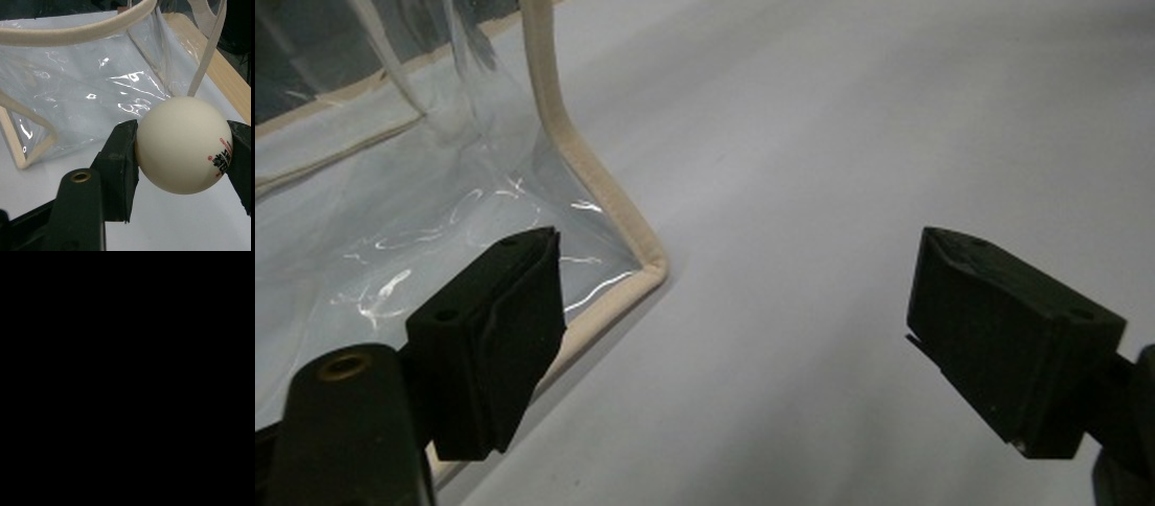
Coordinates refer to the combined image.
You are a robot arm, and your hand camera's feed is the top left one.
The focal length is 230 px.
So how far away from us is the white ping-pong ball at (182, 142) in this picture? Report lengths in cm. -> The camera is 7.4 cm from the white ping-pong ball at (182, 142).
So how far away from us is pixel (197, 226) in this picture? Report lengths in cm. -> The camera is 26.5 cm from pixel (197, 226).
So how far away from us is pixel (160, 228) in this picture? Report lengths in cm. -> The camera is 26.1 cm from pixel (160, 228).
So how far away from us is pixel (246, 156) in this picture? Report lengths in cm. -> The camera is 7.1 cm from pixel (246, 156).
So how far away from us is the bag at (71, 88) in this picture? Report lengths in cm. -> The camera is 35.6 cm from the bag at (71, 88).
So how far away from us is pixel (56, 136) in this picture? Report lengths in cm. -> The camera is 24.9 cm from pixel (56, 136).
